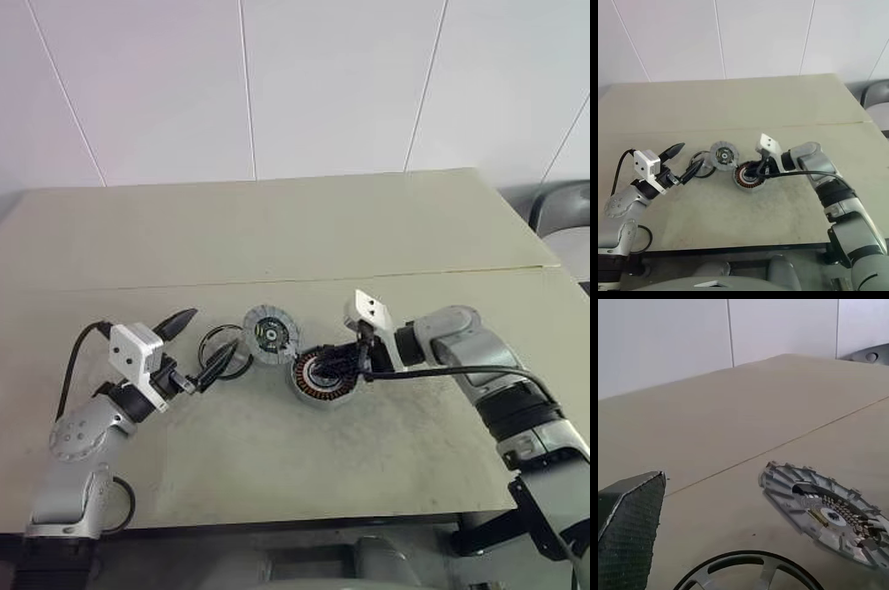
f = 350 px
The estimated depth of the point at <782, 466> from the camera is 19.7 cm.
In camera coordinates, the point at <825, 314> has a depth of 94.9 cm.
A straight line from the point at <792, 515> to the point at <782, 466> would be 4.1 cm long.
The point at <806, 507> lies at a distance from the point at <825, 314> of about 89.3 cm.
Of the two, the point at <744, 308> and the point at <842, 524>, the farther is the point at <744, 308>.
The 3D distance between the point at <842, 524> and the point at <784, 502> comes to 3.4 cm.
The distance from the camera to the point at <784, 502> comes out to 16.9 cm.
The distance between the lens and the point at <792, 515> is 16.2 cm.
